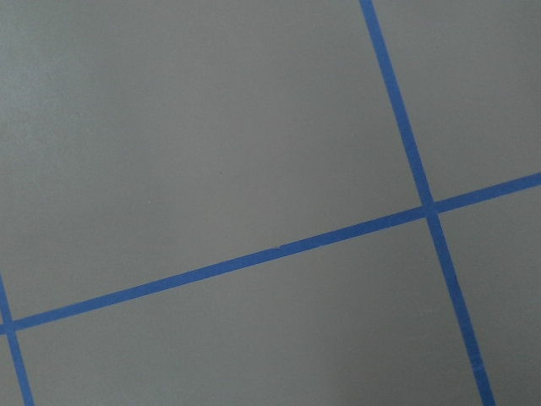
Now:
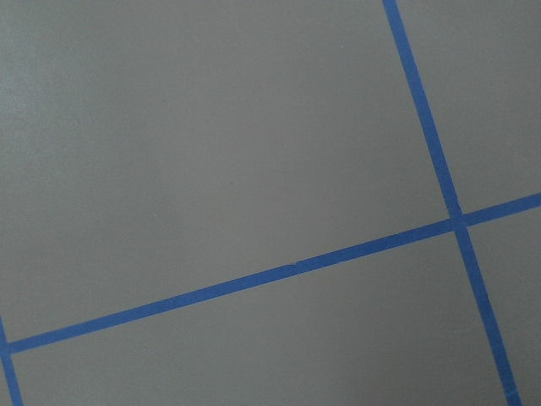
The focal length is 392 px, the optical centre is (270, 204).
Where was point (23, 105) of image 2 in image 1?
[27, 99]
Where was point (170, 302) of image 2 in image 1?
[163, 283]
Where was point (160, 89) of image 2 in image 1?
[154, 84]
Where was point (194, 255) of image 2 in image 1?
[186, 240]
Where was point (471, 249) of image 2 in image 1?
[441, 235]
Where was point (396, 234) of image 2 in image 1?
[372, 220]
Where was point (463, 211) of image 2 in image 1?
[434, 199]
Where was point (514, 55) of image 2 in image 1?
[483, 53]
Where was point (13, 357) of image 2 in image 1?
[17, 333]
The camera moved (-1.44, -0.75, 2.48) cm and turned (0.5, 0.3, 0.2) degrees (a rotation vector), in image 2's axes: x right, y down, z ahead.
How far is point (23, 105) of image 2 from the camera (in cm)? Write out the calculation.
Same point in image 1: (27, 99)
Lens distortion: small
Corrected for the turn = (27, 99) rotated by (-0.5, -0.3, -0.2) degrees = (24, 103)
Shift in y = 103 - 105 = -2 px, too small to triangulate
Depth by eye ≈ 35.1 cm
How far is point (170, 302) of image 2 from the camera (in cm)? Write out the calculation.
Same point in image 1: (163, 283)
Lens distortion: small
Corrected for the turn = (163, 283) rotated by (-0.5, -0.3, -0.2) degrees = (161, 287)
Shift in y = 287 - 302 = -15 px
Pixels from centre = 287 - 204 = 83 px
Depth = (focal length · move down - pixels from centre · move ahead) / shift = (392 · (-0.75) - 83 · 2.48) / (-15) = (-294 - 205.84) / (-15) = -499.84 / (-15) = 33.3 cm
